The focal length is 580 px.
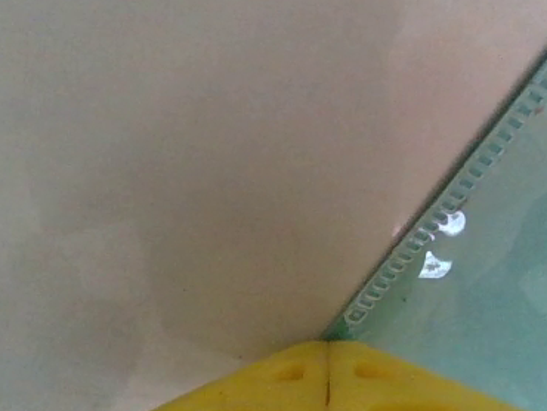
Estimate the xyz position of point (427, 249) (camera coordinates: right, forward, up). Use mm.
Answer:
(22, 83, -6)

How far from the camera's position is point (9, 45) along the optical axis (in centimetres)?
6.1

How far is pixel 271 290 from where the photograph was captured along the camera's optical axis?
85 millimetres

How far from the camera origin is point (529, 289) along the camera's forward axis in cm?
9.1

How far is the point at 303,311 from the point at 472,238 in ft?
0.089

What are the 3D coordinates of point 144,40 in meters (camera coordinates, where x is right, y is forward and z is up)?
(-0.014, 0.062, 0.018)

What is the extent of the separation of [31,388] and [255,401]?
0.038m

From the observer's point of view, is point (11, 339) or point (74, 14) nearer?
point (74, 14)

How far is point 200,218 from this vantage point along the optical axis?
3.02 inches

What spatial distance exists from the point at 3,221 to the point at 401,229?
51mm

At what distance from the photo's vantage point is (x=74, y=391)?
94 millimetres

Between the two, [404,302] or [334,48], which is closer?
[334,48]

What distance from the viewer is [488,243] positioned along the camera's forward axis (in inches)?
3.31

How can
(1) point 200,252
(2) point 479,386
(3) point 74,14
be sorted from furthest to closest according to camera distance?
(2) point 479,386
(1) point 200,252
(3) point 74,14

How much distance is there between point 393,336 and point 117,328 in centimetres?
4.2

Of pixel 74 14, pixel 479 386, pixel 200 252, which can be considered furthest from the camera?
pixel 479 386

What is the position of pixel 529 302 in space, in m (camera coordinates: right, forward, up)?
(0.042, 0.093, -0.016)

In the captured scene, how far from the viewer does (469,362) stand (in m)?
0.100

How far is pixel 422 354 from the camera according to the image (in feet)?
0.319

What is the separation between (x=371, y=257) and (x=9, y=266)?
4.8 cm

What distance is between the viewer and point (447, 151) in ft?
0.240

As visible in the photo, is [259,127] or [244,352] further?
[244,352]

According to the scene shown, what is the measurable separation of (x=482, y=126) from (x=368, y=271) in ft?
0.087
